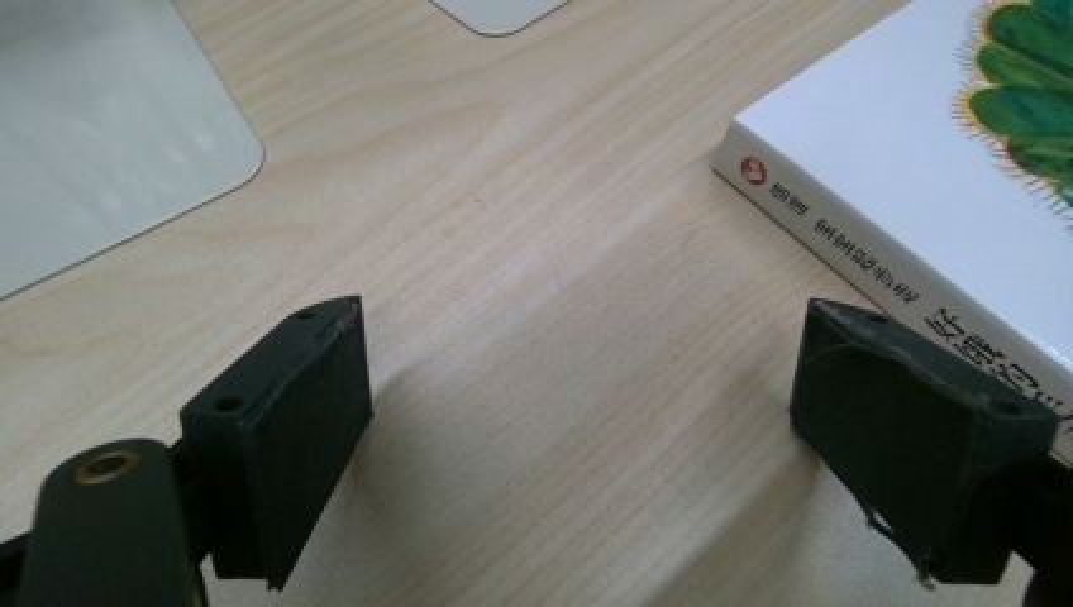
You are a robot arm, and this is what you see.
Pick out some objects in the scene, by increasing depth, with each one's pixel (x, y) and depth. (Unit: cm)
white book: [927, 160]; 10.9 cm
white flat board: [115, 122]; 13.8 cm

